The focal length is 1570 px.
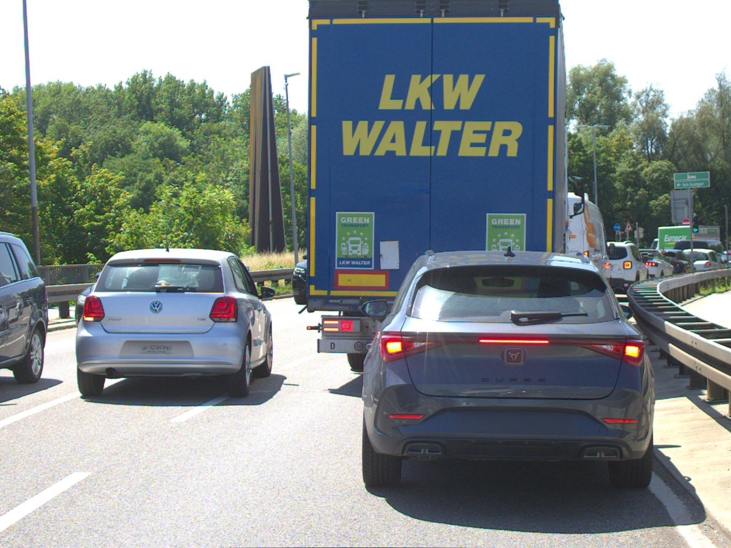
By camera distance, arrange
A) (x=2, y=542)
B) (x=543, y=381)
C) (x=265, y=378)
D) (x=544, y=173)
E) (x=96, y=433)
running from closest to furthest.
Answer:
1. (x=2, y=542)
2. (x=543, y=381)
3. (x=96, y=433)
4. (x=544, y=173)
5. (x=265, y=378)

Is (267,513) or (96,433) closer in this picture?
(267,513)

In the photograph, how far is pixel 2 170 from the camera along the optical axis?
3685 centimetres

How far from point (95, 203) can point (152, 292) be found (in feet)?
122

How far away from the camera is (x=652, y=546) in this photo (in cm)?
776

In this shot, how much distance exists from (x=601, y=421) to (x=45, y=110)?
30.4 m

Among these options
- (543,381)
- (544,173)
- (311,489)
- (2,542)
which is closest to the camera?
(2,542)

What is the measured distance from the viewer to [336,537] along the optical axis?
7935 millimetres

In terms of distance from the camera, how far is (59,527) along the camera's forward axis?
8.30 meters

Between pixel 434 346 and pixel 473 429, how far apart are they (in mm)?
641

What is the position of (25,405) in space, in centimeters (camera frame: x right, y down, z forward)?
(-310, 119, 1424)

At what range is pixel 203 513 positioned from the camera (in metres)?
8.80

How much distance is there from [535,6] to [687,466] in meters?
6.75

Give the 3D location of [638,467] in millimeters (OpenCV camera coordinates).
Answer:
(1581, 1114, 9074)

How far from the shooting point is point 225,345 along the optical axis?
48.0 feet

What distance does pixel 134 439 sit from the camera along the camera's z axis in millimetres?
11884

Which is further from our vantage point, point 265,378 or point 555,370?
point 265,378

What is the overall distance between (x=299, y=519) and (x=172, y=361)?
20.6ft

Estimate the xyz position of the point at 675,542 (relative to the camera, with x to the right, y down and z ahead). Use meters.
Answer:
(1.56, 1.34, 7.89)

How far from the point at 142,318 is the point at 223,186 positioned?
36.0 metres

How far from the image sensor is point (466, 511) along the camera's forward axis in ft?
29.1

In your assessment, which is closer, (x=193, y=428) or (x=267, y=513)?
(x=267, y=513)

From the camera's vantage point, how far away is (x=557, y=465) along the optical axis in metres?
8.71
